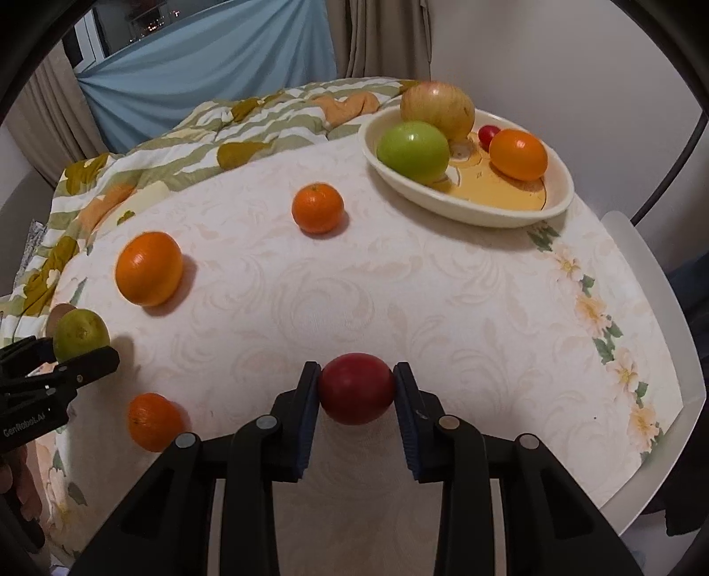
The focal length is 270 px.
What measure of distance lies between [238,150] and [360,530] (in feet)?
2.390

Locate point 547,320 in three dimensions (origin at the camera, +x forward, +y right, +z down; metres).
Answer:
(0.146, 0.125, 0.011)

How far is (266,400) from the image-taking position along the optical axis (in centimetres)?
13.7

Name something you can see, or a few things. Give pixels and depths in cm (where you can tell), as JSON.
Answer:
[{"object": "tabletop", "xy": [355, 284], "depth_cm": 16.9}, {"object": "green apple", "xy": [413, 151], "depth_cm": 16.8}, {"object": "bowl", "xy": [465, 213], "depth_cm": 15.8}, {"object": "small red fruit", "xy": [488, 133]}]

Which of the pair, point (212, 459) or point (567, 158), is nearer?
point (212, 459)

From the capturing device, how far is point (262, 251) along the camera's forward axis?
0.189 meters

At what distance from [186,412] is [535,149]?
331 mm

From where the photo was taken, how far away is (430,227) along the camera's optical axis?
0.618 ft

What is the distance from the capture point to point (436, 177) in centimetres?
18.1

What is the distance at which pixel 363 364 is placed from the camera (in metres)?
0.109

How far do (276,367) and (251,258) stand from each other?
0.282 ft

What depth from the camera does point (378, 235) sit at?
7.38 inches

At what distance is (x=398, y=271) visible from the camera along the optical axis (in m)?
0.172

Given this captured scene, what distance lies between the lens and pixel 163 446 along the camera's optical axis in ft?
0.356

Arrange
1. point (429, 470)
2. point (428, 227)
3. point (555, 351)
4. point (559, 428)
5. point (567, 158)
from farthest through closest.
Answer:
point (567, 158), point (428, 227), point (555, 351), point (559, 428), point (429, 470)

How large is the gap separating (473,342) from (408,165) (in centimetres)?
12.7

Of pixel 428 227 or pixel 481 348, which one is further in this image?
pixel 428 227

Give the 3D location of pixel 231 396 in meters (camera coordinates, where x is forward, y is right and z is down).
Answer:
(0.139, -0.071, 0.054)
